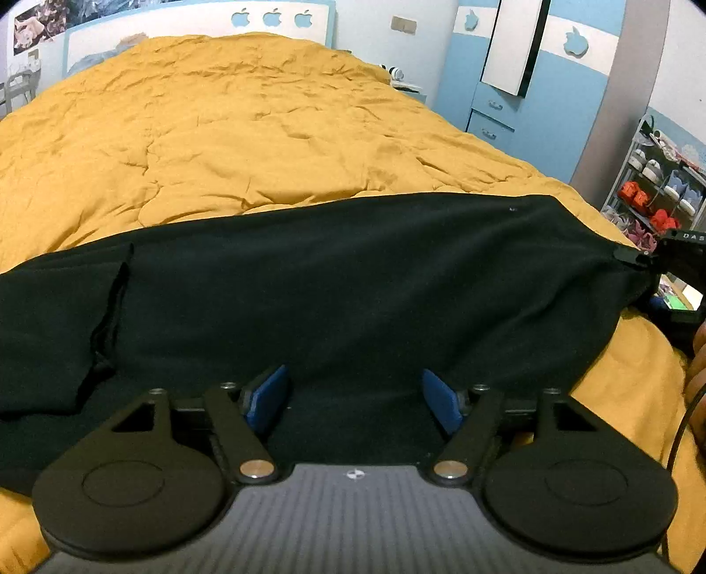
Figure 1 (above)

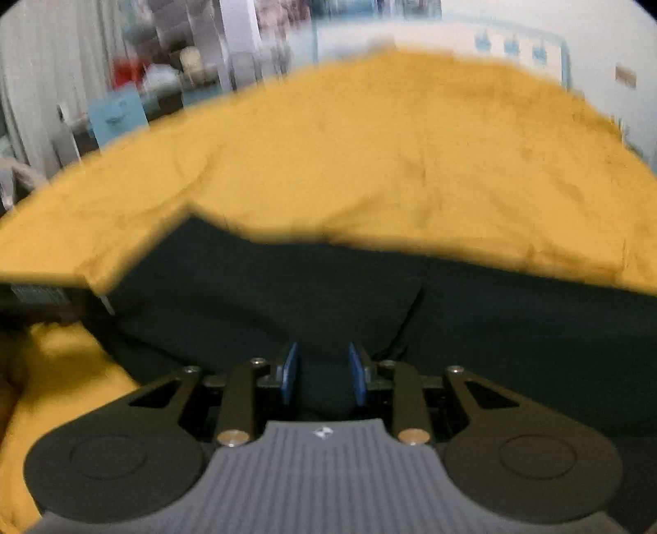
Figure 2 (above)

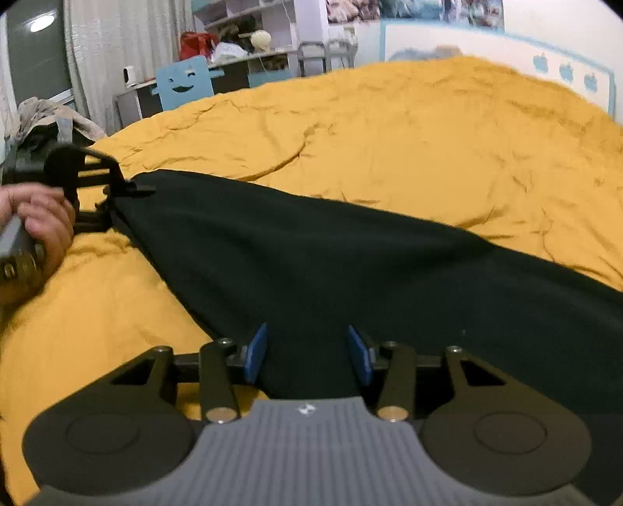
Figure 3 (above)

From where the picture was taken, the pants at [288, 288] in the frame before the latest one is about 17.2cm away.
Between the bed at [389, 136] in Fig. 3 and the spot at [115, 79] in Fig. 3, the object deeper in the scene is the spot at [115, 79] in Fig. 3.
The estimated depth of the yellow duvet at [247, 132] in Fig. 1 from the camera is 42.7cm.
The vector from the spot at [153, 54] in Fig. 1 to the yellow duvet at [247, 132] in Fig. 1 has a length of 112.2cm.
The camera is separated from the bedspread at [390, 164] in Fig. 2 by 39.7cm.
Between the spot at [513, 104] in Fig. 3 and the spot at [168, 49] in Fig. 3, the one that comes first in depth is the spot at [513, 104] in Fig. 3.
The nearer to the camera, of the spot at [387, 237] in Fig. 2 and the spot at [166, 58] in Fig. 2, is the spot at [387, 237] in Fig. 2.
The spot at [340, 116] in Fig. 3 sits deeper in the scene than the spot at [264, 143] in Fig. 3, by 11.9cm.
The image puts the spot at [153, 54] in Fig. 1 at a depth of 90.2cm.
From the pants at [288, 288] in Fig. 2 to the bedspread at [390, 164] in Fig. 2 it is 29.6cm.
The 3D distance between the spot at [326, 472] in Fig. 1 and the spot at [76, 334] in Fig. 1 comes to 16.8cm.
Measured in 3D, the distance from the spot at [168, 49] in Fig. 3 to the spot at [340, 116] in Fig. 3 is 263.3cm.
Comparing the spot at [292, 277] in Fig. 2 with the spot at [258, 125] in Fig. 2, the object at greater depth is the spot at [258, 125] in Fig. 2.
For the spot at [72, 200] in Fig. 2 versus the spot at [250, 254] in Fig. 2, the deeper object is the spot at [72, 200] in Fig. 2.
